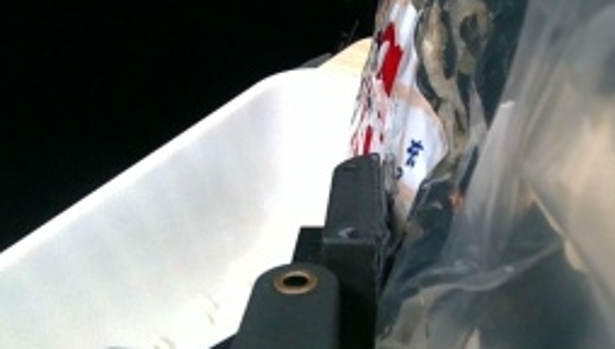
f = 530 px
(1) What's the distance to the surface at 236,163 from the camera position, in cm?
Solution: approximately 26.4 centimeters
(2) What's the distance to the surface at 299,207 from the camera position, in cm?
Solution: approximately 29.9 centimeters
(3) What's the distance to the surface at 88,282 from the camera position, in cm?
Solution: approximately 21.0 centimeters
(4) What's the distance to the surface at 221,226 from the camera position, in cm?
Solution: approximately 26.1 centimeters
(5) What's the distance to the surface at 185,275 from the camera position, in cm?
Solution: approximately 24.7 centimeters
